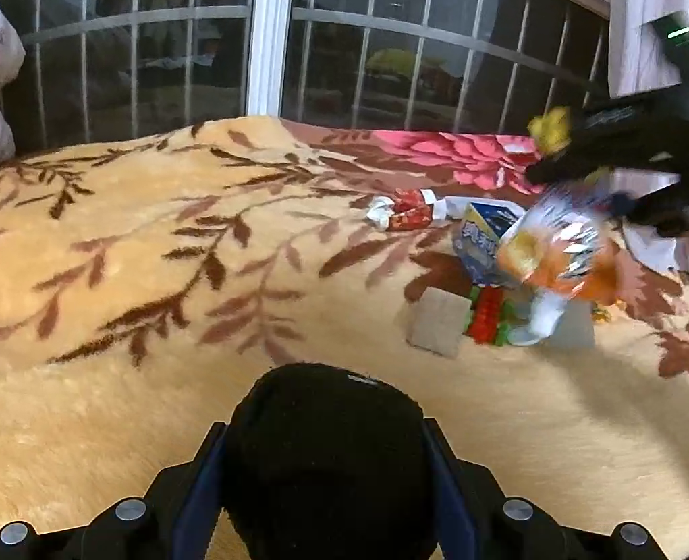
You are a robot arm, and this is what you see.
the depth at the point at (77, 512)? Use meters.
0.127 metres.

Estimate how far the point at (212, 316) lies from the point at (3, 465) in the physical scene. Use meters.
0.172 metres.

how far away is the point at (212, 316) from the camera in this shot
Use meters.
0.278 metres.

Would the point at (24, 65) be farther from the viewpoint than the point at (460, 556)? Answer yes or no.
Yes.

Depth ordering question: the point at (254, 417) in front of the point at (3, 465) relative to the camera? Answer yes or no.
Yes.

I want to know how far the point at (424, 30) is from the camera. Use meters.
0.702 metres.

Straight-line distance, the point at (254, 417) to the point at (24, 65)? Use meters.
0.915 metres.

